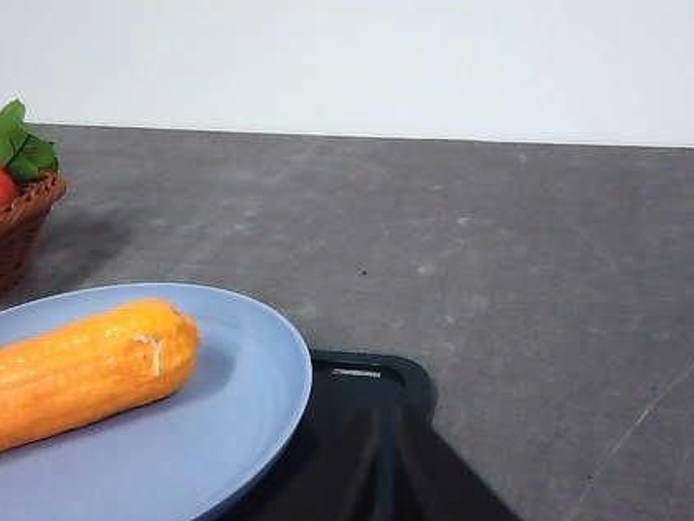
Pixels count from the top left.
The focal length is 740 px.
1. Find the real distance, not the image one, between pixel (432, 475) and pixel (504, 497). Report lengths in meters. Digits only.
0.23
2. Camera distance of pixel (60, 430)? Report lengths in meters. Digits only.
0.34
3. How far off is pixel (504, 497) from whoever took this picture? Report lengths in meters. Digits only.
0.31
